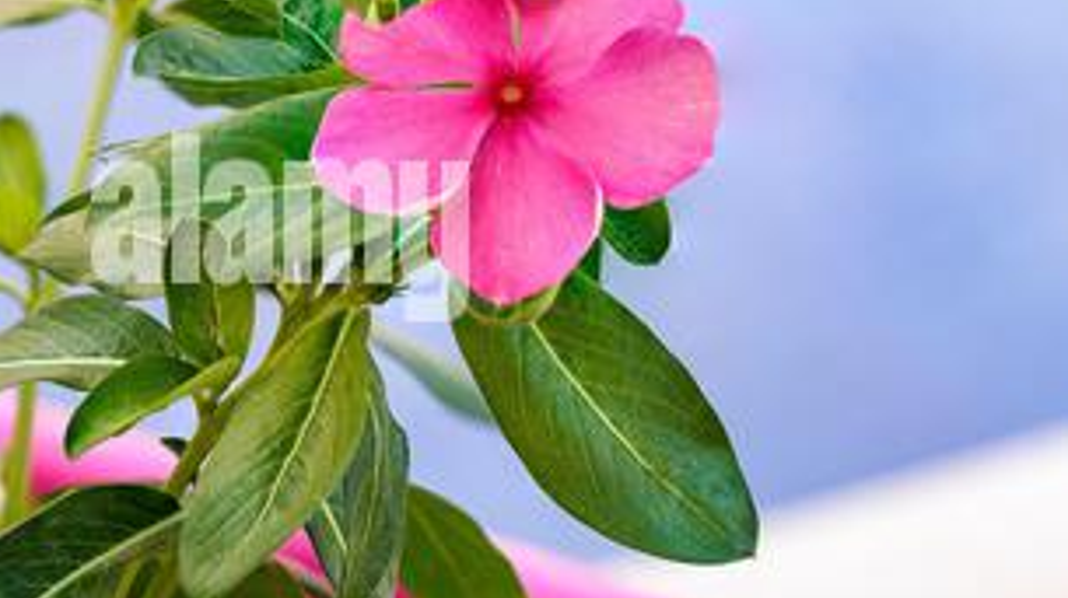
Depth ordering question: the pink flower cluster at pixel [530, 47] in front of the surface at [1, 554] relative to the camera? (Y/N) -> Y.
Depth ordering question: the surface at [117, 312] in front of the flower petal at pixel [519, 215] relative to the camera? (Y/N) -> N.
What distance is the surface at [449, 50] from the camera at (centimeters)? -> 40.5 centimeters.
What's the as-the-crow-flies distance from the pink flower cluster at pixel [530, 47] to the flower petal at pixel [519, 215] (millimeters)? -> 18 millimeters.
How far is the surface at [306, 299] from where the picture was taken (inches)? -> 17.5 inches.
